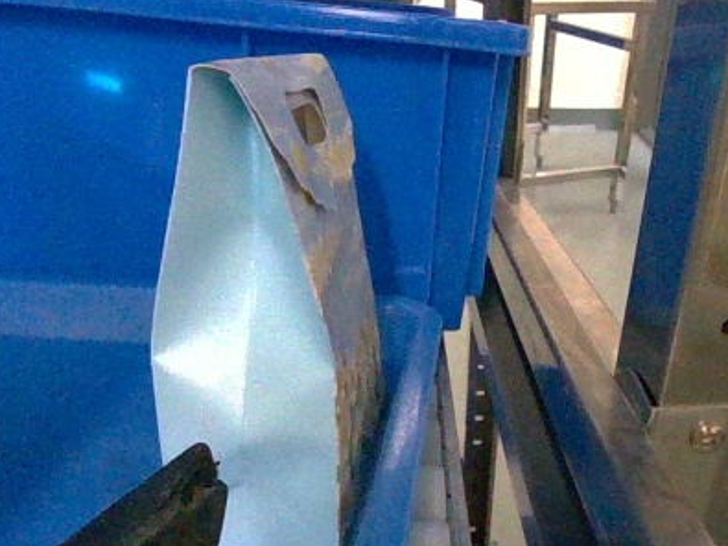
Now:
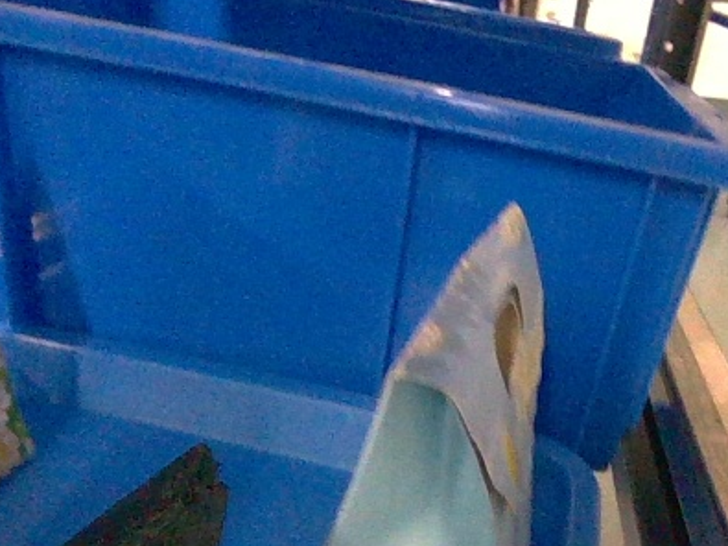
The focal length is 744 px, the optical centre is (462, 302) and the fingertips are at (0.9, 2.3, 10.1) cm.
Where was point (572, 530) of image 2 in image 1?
[417, 344]
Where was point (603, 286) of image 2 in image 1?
[423, 153]
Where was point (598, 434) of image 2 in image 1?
[442, 288]
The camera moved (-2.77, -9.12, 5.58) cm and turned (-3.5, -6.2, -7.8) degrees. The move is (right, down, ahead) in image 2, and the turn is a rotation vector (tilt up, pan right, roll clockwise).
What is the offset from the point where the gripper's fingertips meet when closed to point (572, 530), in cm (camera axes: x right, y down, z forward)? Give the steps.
Same point in image 1: (417, 344)
Lens distortion: small
With the camera's turn undone = (417, 344) rotated by (3.5, 6.2, 7.8) degrees = (495, 298)
Parallax in y = 298 − 530 = -232 px
Pixels from centre = 298 − 302 = -4 px
Depth = (focal length × move down − pixels from centre × move ahead) ÷ parallax = (744 × (-9.12) − (-4) × 5.58) ÷ (-232) = (-6785.28 − (-22.32)) ÷ (-232) = -6762.96 ÷ (-232) = 29.2 cm
Right of the camera = (x − centre x) × depth ÷ focal length = (572 − 462) × 29.2 ÷ 744 = 4.3 cm
Down from the camera = (y − centre y) × depth ÷ focal length = (530 − 302) × 29.2 ÷ 744 = 8.9 cm
Offset = (right, down, depth) − fingertips = (4.3, 8.9, 29.2) − (0.9, 2.3, 10.1) = (3.4, 6.6, 19.1) cm
If I closed now, would that point be between the fingertips? no
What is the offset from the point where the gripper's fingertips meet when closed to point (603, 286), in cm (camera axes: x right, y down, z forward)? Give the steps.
Same point in image 1: (423, 153)
Lens distortion: small
With the camera's turn undone = (423, 153) rotated by (3.5, 6.2, 7.8) degrees = (527, 106)
Parallax in y = 106 − 286 = -180 px
Pixels from centre = 106 − 302 = -196 px
Depth = (focal length × move down − pixels from centre × move ahead) ÷ parallax = (744 × (-9.12) − (-196) × 5.58) ÷ (-180) = (-6785.28 − (-1093.68)) ÷ (-180) = -5691.6 ÷ (-180) = 31.6 cm
Right of the camera = (x − centre x) × depth ÷ focal length = (603 − 462) × 31.6 ÷ 744 = 6.0 cm
Down from the camera = (y − centre y) × depth ÷ focal length = (286 − 302) × 31.6 ÷ 744 = -0.7 cm
Offset = (right, down, depth) − fingertips = (6.0, -0.7, 31.6) − (0.9, 2.3, 10.1) = (5.1, -3.0, 21.5) cm
If I closed now, would that point be between the fingertips? no
